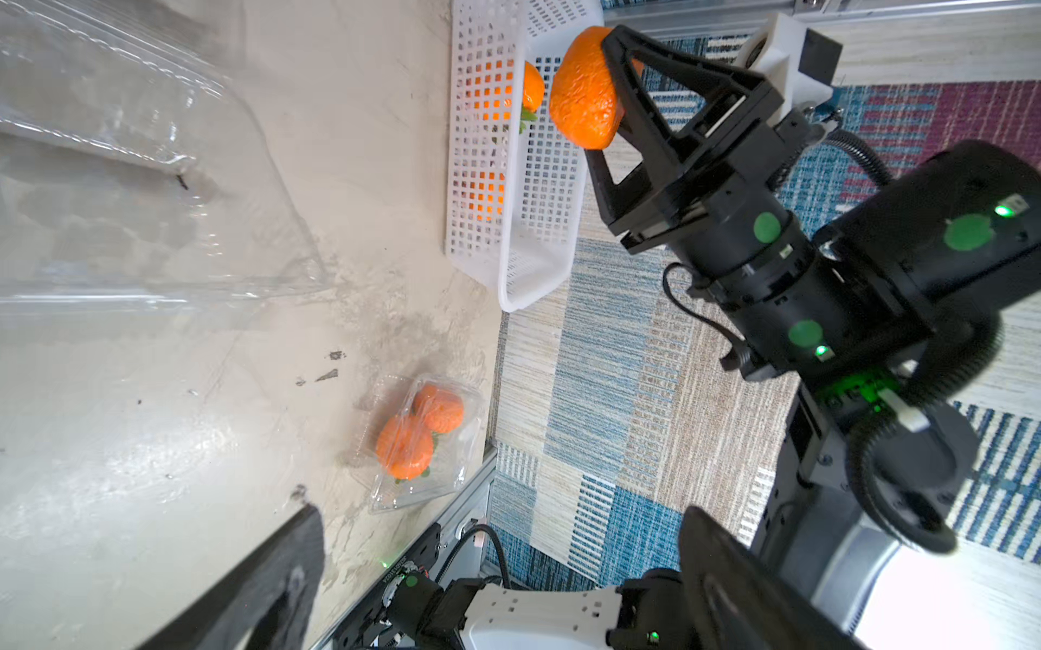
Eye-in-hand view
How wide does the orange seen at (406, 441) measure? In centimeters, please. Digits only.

5.9

